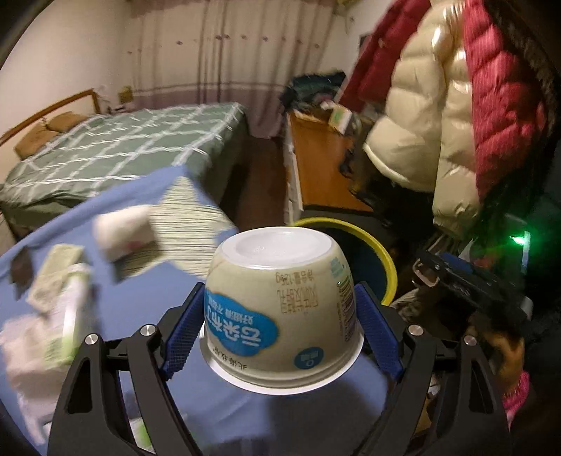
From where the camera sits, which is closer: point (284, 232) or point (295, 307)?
point (295, 307)

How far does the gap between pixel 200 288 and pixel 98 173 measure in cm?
108.4

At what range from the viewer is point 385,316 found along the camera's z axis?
0.08 meters

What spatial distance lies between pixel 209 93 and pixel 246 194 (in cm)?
174.5

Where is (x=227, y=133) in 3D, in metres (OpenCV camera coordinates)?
(-0.335, -0.653, 1.303)

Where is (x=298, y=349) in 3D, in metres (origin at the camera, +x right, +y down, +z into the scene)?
(0.008, 0.047, 0.077)

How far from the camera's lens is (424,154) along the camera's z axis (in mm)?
346

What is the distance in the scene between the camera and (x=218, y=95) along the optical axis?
7.838ft

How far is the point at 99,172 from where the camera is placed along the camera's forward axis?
0.75m

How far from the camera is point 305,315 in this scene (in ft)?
0.26

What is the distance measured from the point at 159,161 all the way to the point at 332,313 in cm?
98.5

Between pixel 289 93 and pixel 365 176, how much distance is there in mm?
1742

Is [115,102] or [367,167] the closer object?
[367,167]

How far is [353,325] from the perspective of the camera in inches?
3.66

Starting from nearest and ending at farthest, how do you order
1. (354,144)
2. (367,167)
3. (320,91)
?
(367,167), (354,144), (320,91)

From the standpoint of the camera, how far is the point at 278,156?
2461mm

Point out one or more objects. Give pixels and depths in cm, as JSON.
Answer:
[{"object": "yellow-rimmed bin", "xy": [382, 255], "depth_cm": 39.3}]

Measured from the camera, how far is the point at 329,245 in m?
0.10
